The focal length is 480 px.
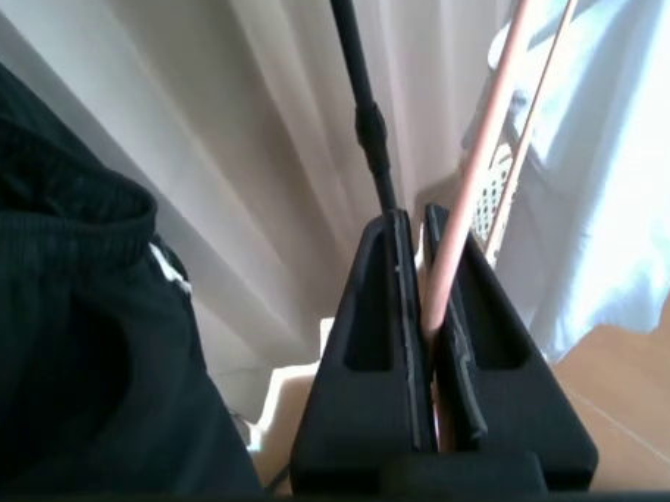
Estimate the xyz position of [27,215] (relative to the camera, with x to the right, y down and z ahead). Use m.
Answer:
(-0.158, -0.019, 0.260)

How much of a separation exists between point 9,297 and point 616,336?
3.940 feet

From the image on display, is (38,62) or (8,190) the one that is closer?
(8,190)

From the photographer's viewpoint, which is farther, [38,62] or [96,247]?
[38,62]

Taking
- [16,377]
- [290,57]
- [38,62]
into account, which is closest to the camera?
[16,377]

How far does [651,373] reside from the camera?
1015mm

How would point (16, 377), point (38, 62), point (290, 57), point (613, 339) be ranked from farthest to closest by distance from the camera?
point (613, 339), point (290, 57), point (38, 62), point (16, 377)

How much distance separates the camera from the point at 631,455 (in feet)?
3.083

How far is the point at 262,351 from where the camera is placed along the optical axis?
3.632 ft

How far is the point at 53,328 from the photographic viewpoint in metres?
0.273

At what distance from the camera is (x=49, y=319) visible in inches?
10.71

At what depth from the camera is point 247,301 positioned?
0.970 m

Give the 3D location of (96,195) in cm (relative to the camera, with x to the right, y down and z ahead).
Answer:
(-16.1, -3.8, 33.8)

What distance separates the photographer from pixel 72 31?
515 mm

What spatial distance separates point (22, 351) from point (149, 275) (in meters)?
0.094

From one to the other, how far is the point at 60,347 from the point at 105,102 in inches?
15.36

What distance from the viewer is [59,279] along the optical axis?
11.00 inches

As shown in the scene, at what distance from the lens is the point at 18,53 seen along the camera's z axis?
19.20 inches

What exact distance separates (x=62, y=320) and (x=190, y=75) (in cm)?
44.5

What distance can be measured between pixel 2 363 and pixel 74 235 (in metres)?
0.071

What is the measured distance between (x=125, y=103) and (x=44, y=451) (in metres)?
0.452

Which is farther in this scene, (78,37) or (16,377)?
(78,37)

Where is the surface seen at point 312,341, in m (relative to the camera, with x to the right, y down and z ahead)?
(-0.055, 0.231, 1.234)
